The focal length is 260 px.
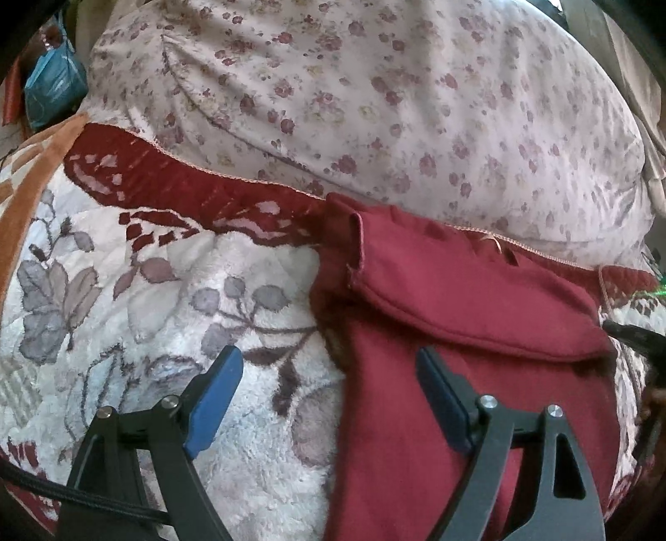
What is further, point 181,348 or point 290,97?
point 290,97

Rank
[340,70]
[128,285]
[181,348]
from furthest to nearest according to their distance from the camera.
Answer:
[340,70] > [128,285] > [181,348]

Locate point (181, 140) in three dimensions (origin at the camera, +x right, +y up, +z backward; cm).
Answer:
(-22.5, 21.0, -29.8)

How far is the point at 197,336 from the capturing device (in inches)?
6.02

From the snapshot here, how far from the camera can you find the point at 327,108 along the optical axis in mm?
287

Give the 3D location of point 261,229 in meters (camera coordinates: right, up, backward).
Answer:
(-0.068, 0.049, -0.245)

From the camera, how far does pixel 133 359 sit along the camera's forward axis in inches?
5.45

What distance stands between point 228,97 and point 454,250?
1.195ft

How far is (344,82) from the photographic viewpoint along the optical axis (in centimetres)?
27.8

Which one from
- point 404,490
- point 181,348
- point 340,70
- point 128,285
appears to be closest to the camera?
point 404,490

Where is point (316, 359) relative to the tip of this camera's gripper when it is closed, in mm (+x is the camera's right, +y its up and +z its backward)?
(-9, -18, -29)

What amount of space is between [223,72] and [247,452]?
1.464 feet

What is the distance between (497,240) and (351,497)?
38.3cm

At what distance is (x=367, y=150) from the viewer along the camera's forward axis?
0.306 meters

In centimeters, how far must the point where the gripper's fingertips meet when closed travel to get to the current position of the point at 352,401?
3.8

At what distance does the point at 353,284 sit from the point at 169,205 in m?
0.264

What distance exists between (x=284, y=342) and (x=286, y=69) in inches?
14.30

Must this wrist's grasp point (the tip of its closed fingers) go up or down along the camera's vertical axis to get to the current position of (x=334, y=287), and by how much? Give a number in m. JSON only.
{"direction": "up", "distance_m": 0.029}

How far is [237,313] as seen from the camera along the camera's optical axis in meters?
0.177

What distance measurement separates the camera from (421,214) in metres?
0.343

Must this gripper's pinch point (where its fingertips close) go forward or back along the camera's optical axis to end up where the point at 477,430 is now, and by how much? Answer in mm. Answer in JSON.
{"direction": "back", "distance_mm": 71}

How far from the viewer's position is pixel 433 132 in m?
0.290

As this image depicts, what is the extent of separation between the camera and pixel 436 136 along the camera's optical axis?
0.957ft

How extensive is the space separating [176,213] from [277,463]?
0.286 metres

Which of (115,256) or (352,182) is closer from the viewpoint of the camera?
(115,256)

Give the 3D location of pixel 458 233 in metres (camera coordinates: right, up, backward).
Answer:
(0.169, 0.059, -0.300)
